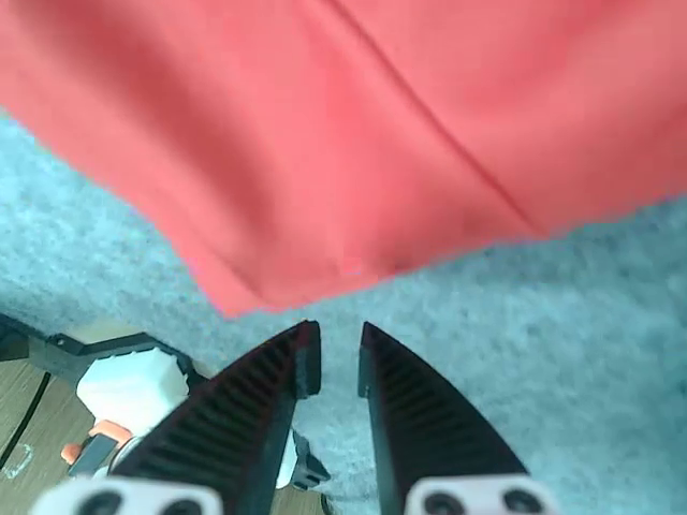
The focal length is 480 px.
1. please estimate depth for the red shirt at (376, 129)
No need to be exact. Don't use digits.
Eleven centimetres.
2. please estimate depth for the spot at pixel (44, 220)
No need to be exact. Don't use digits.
Sixteen centimetres.
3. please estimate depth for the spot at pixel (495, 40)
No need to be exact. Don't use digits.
Nine centimetres.
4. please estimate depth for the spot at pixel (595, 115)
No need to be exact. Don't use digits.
Nine centimetres.
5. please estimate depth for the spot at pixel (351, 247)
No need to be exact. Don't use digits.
Fourteen centimetres.
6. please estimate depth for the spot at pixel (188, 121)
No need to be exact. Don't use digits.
Twelve centimetres.
